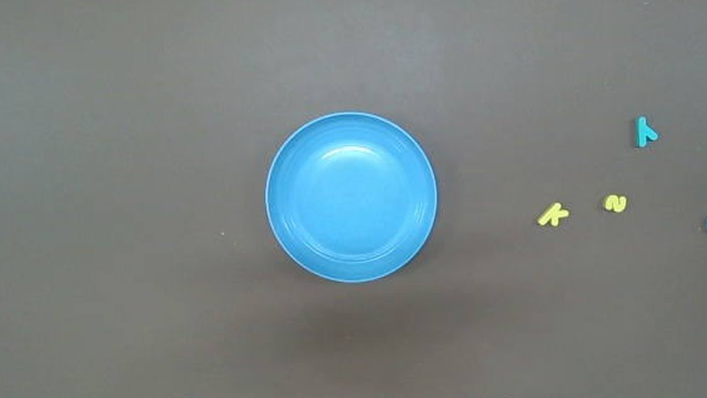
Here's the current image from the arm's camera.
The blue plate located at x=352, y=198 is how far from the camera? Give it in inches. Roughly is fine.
23

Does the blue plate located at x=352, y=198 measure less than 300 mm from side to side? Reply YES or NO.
YES

